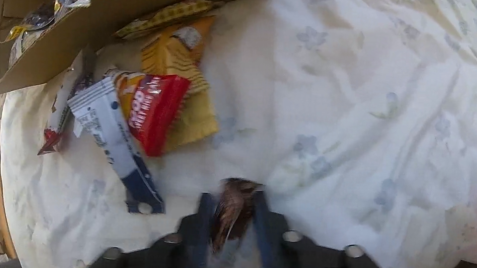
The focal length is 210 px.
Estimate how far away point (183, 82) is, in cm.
9.8
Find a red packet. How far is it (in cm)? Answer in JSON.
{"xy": [157, 111], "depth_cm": 10.0}
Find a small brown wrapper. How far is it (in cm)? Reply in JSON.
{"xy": [234, 212], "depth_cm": 10.4}
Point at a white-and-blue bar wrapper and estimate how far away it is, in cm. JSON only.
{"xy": [114, 131], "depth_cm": 9.7}
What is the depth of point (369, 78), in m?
0.110
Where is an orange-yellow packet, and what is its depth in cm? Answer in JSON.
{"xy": [174, 58], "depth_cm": 11.2}
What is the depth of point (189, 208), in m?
0.123
